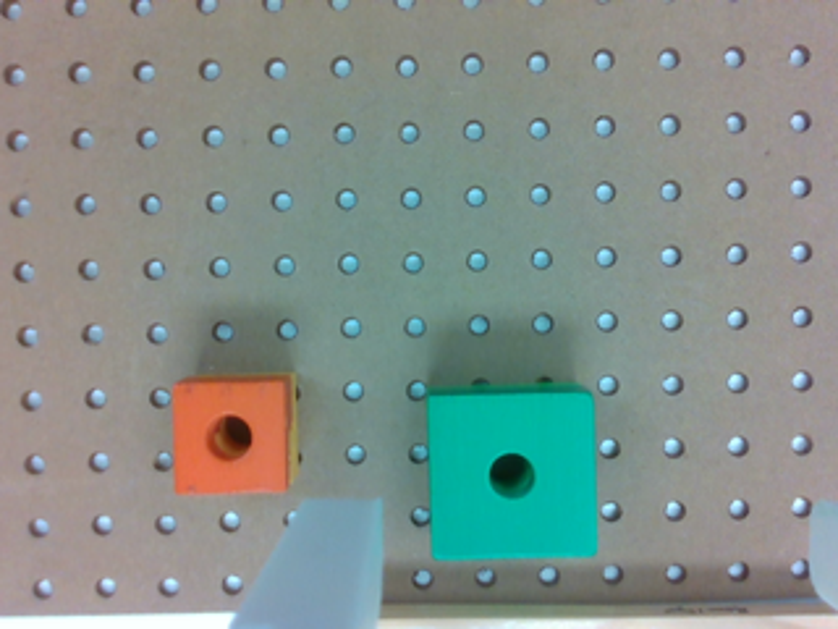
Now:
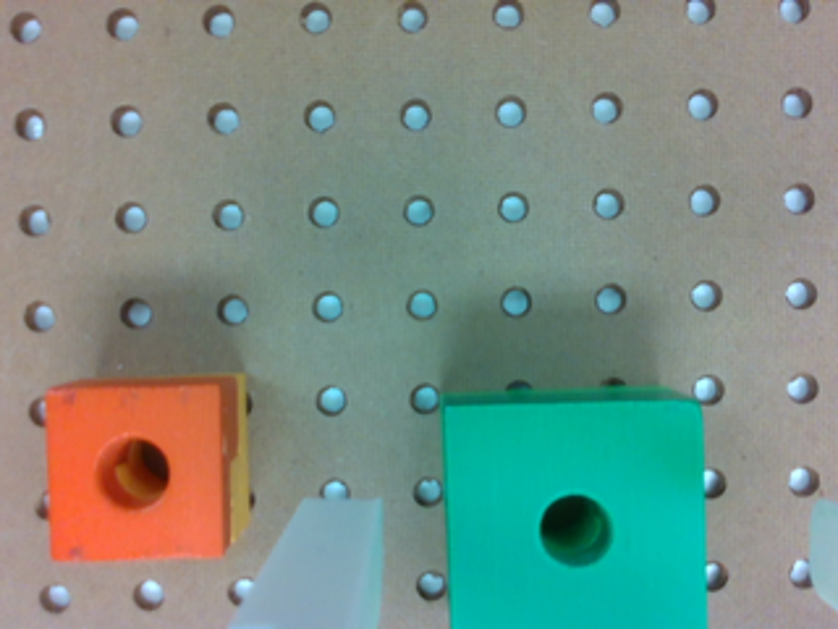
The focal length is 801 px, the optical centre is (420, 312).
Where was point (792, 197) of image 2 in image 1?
[666, 255]
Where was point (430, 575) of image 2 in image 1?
[420, 509]
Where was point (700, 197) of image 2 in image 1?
[604, 254]
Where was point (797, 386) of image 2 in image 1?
[669, 383]
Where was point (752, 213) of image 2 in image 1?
[639, 266]
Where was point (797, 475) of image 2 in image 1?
[670, 443]
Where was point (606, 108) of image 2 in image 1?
[540, 193]
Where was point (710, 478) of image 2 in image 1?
[610, 444]
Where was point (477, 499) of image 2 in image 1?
[449, 455]
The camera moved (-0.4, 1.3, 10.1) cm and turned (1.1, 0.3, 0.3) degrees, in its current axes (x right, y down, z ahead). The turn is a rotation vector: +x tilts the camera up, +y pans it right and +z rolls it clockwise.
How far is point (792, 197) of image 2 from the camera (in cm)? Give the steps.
In image 1: (666, 255)
Lens distortion: small
With the camera's turn undone = (666, 255) rotated by (-1.1, -0.3, -0.3) degrees = (661, 269)
Parallax in x = 661 - 792 = -131 px
Pixels from centre = 661 - 420 = 241 px
Depth = (focal length * move right - pixels from centre * move ahead) / parallax = (801 * (-0.4) - 241 * 10.1) / (-131) = (-320.4 - 2434.1) / (-131) = -2754.5 / (-131) = 21.0 cm
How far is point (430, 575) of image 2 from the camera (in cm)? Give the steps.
In image 1: (420, 509)
Lens distortion: small
With the camera's turn undone = (420, 509) rotated by (-1.1, -0.3, -0.3) degrees = (417, 525)
Parallax in y = 525 - 575 = -50 px
Pixels from centre = 525 - 312 = 213 px
Depth = (focal length * move down - pixels from centre * move ahead) / parallax = (801 * 1.3 - 213 * 10.1) / (-50) = (1041.3 - 2151.3) / (-50) = -1110 / (-50) = 22.2 cm
